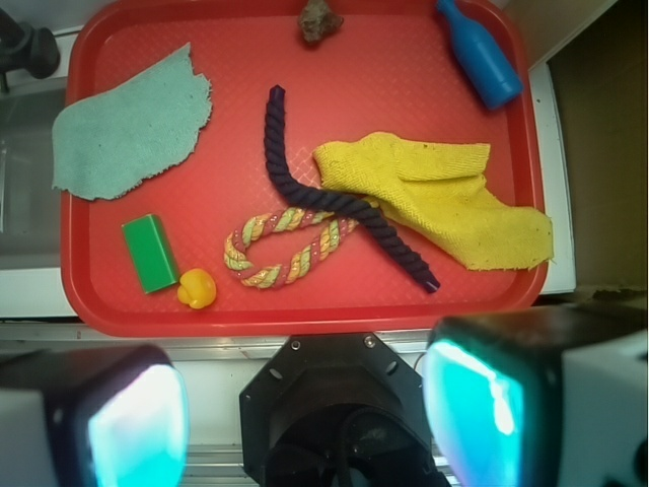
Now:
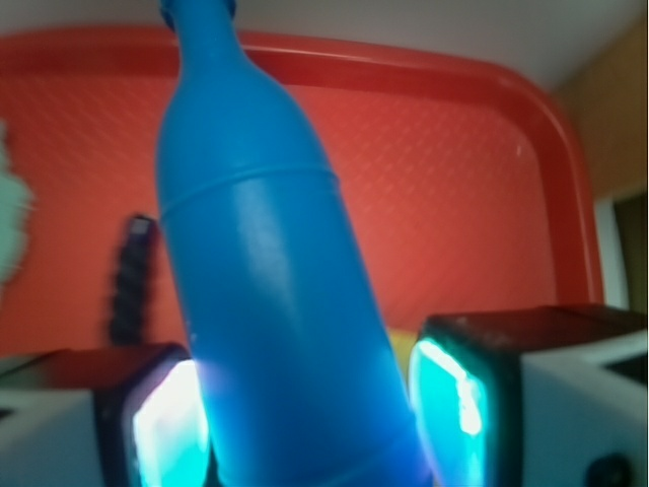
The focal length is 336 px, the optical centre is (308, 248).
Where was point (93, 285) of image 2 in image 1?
[247, 132]
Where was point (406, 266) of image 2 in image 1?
[420, 109]
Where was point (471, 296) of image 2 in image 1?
[461, 125]
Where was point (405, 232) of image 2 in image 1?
[418, 90]
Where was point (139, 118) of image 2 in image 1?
[256, 37]
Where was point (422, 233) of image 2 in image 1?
[429, 90]
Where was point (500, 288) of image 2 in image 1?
[480, 120]
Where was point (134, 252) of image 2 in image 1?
[267, 111]
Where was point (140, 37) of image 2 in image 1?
out of view
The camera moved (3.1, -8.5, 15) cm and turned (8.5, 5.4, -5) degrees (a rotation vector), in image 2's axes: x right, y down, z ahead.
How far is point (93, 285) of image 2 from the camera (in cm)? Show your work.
Match in image 1: (247, 132)
Lens distortion: too large to triangulate
Depth ≈ 16.5 cm
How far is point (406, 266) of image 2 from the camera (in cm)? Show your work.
Match in image 1: (420, 109)
Lens distortion: small
Corrected for the turn = (420, 109) rotated by (-8.5, -5.4, 5) degrees = (390, 175)
Shift in y = 175 - 266 = -91 px
Pixels from centre = 175 - 248 = -73 px
Depth = (focal length × move down - pixels from centre × move ahead) / shift = (336 × (-8.5) - (-73) × 15) / (-91) = (-2856 - (-1095)) / (-91) = -1761 / (-91) = 19.4 cm
